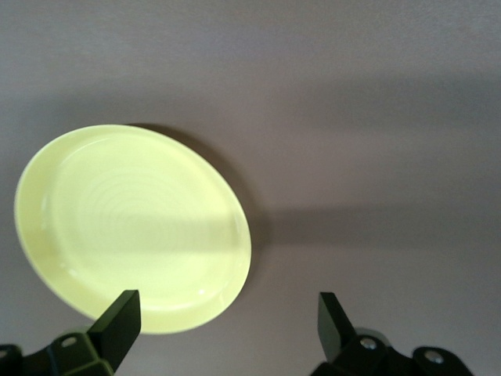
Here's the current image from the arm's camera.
How much up-down offset separates the plate at (134,227) from the TCP's approach line in the tool frame in mm? -> Up 19 mm.
how far do the fingers have to go forward to get to the plate at (134,227)
Measure in mm. -> Roughly 84 mm.
How far across, left or right, is the plate at (134,227) from the jaws in mm? -> Left 84 mm.
